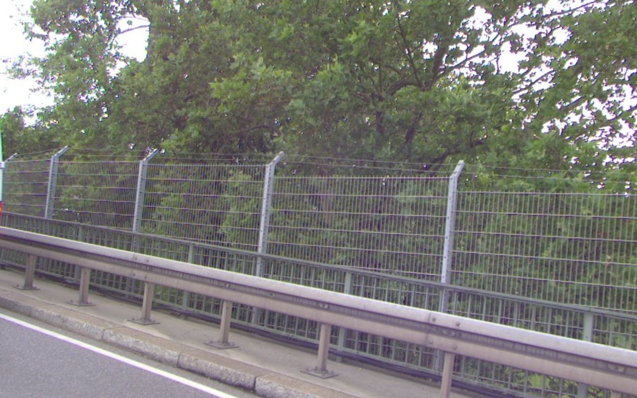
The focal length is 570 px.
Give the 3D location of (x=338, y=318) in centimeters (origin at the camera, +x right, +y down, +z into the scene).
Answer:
(20, 109, 534)

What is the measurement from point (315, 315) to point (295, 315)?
0.24 meters

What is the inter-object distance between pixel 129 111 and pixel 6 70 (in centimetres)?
1119

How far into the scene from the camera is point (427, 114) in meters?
7.71

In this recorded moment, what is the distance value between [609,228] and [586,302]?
85 centimetres

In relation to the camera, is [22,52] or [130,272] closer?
[130,272]

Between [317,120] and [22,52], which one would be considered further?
[22,52]

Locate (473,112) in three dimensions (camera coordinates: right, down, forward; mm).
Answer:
(1973, -1053, 7180)

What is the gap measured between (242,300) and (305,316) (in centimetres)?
84

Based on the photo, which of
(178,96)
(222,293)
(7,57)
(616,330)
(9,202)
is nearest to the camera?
(616,330)

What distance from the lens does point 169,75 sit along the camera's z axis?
12582 millimetres

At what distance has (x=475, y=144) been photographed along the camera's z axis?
8.95 meters

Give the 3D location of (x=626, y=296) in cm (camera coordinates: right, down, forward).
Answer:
(320, 98, 567)

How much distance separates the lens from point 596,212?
5.55m

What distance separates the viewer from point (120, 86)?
43.4 ft

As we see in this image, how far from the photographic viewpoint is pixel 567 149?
6.85 metres

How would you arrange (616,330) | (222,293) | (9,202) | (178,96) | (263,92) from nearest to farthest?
(616,330), (222,293), (9,202), (263,92), (178,96)

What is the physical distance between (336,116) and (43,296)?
4.78 m

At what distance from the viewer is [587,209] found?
18.0ft

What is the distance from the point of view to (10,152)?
22.4ft

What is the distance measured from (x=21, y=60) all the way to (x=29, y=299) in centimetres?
1555

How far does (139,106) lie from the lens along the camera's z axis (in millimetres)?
13907

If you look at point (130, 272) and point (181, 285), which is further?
point (130, 272)
